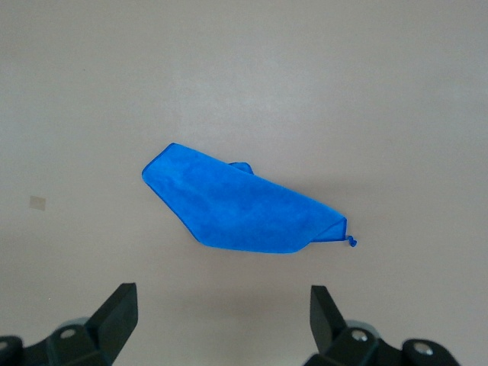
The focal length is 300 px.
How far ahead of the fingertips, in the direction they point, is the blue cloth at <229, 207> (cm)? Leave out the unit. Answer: 37.1
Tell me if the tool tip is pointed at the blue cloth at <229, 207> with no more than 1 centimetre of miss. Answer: no
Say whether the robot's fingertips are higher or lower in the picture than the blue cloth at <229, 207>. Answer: lower
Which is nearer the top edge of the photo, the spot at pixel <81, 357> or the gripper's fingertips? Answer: the gripper's fingertips
